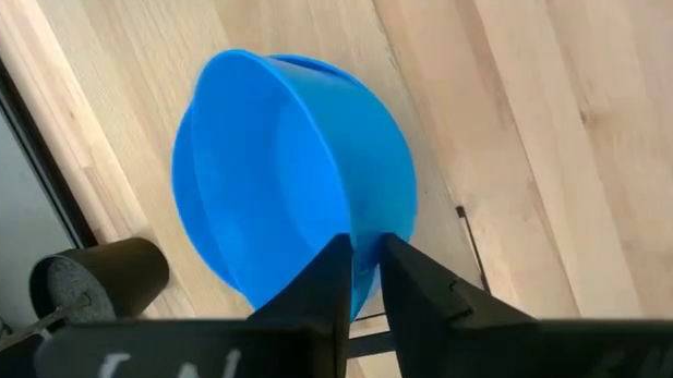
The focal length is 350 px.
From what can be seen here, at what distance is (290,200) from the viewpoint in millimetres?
179

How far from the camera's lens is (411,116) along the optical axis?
176 mm

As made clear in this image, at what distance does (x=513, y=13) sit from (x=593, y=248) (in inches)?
8.25

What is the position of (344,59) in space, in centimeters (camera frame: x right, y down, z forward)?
(0.4, -6.6, 18.0)

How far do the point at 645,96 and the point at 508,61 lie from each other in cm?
10.3

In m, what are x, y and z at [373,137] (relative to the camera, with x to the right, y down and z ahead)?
(0.012, -0.017, 0.120)

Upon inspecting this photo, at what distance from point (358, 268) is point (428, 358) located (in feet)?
0.104

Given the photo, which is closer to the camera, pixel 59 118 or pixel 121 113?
pixel 121 113

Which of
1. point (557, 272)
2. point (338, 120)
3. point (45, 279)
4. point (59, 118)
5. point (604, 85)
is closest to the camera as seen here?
point (338, 120)

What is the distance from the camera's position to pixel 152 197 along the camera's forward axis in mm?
238

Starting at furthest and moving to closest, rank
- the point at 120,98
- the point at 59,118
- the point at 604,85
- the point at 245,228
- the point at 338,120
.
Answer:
1. the point at 59,118
2. the point at 604,85
3. the point at 120,98
4. the point at 245,228
5. the point at 338,120

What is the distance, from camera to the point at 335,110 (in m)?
0.109

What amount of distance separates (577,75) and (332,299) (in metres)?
0.306

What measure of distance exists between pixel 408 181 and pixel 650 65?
0.259 m

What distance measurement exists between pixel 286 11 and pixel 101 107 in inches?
5.66

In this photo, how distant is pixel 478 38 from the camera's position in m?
0.290

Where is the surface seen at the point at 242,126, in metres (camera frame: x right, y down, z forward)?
(-0.045, -0.030, 0.168)

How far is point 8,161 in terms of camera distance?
1.501ft

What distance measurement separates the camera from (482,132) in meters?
0.306

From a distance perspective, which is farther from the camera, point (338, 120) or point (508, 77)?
point (508, 77)

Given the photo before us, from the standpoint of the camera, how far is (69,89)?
42.5cm

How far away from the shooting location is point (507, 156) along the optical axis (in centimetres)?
30.4

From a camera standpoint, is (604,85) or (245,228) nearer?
(245,228)
